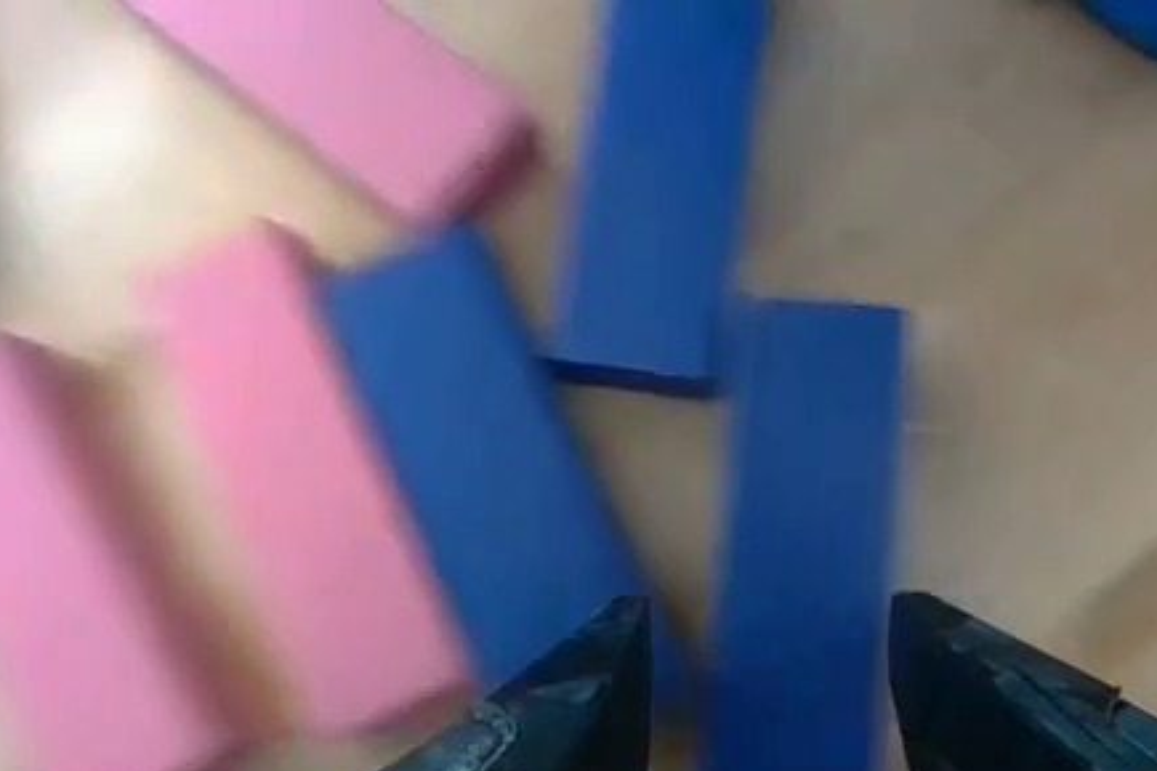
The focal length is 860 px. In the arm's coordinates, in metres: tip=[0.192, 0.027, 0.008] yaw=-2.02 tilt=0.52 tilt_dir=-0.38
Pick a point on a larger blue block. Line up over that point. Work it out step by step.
Larger blue block: pixel (498, 482)
Spot straight below the gripper: (782, 636)
Gap right in the picture ≈ -0.037 m
Gap up in the picture ≈ 0.020 m
Picture right, in the arm's axes = (cos(yaw), sin(yaw)) = (cos(-2.02), sin(-2.02)) = (-0.434, -0.901)
Picture up, in the arm's axes = (-sin(yaw), cos(yaw)) = (0.901, -0.434)
Move = gap right × picture right + gap up × picture up = -0.037 × (-0.434, -0.901) + 0.020 × (0.901, -0.434) = (0.034, 0.025) m
New position = tip + move = (0.192, 0.027) + (0.034, 0.025) = (0.226, 0.052) m
Distance to move = √(0.034² + 0.025²) = 0.042 m
Lined up before the move (within 0.02 m)? 0.042 ≥ 0.02, so no
